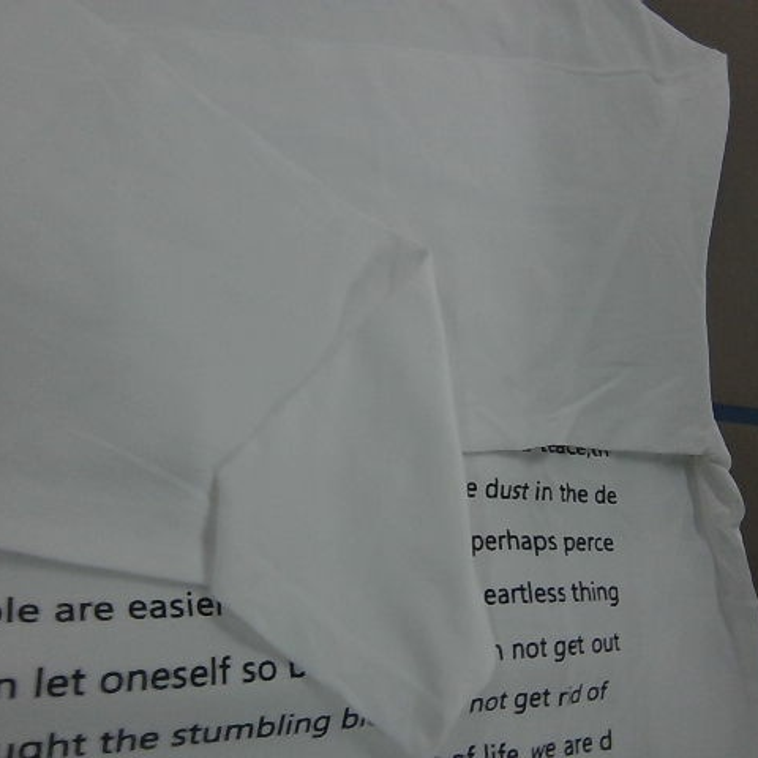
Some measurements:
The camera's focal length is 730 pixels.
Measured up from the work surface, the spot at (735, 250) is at 0.0 centimetres.
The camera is 26.5 centimetres above the work surface.
